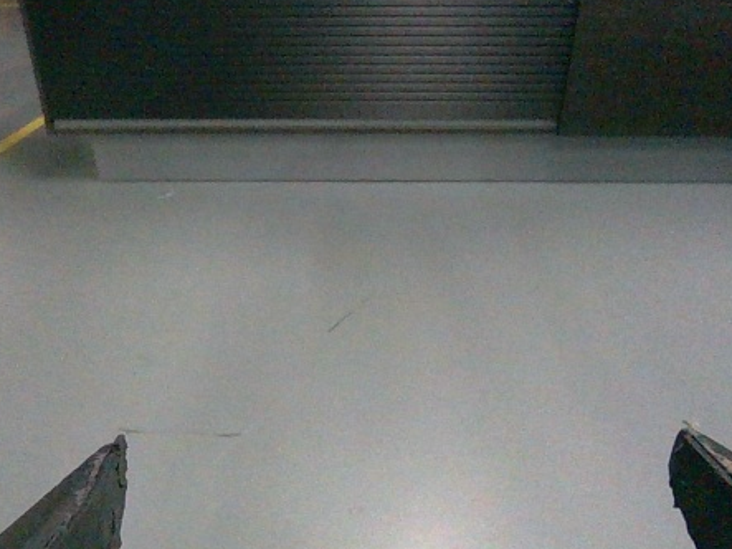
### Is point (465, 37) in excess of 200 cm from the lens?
No

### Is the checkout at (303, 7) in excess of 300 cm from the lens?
No

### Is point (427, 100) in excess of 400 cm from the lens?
No

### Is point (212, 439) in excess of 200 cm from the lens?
No

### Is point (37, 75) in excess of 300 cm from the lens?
No

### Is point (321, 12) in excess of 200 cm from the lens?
No

